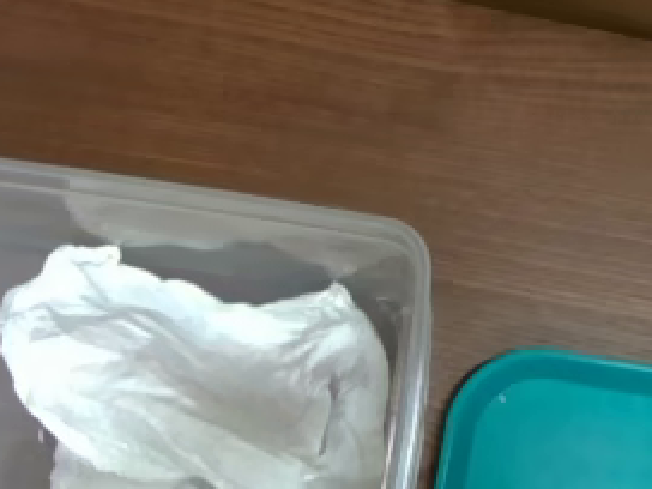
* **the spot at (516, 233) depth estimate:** 42cm.
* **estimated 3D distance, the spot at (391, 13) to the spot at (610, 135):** 14cm.
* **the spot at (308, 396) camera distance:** 37cm.
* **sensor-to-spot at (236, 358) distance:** 40cm.
